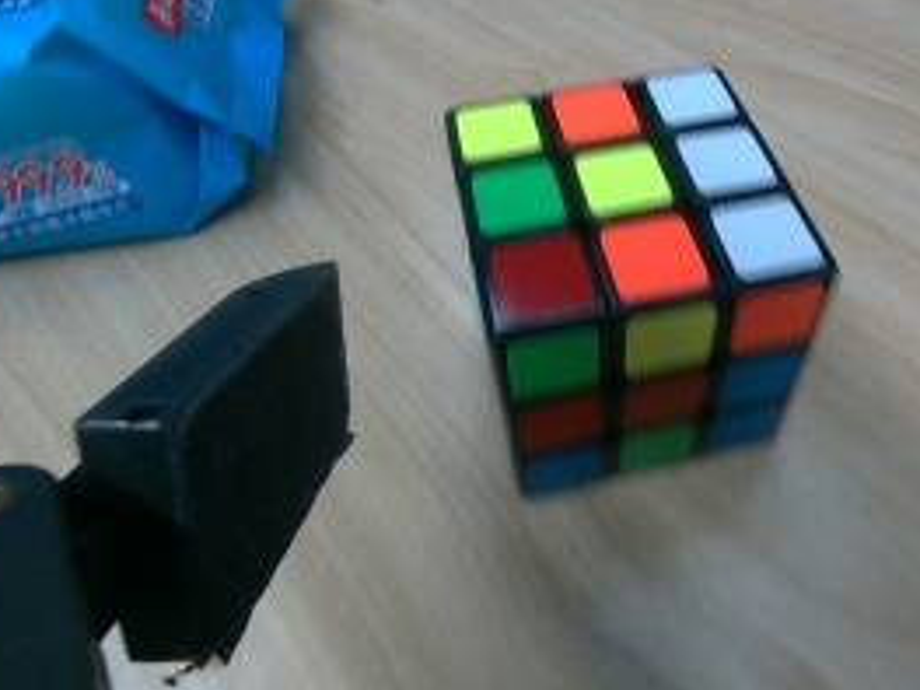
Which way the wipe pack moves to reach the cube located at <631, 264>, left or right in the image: right.
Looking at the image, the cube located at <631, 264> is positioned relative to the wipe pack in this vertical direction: down.
